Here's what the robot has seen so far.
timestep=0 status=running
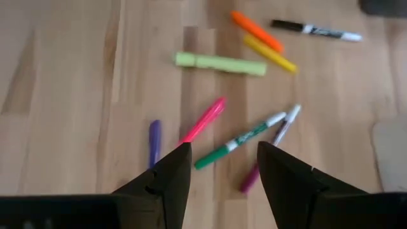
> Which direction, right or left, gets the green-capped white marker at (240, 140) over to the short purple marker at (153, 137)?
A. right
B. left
B.
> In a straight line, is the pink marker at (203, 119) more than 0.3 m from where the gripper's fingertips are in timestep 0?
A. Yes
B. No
B.
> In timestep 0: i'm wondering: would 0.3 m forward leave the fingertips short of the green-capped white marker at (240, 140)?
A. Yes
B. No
B.
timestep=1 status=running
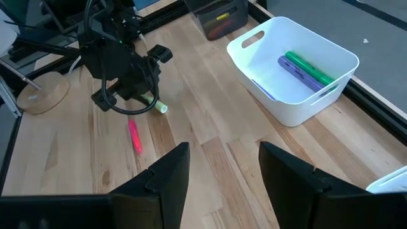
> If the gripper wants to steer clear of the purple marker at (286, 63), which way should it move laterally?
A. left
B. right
A.
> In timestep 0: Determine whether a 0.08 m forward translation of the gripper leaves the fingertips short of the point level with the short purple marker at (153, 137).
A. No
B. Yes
B.
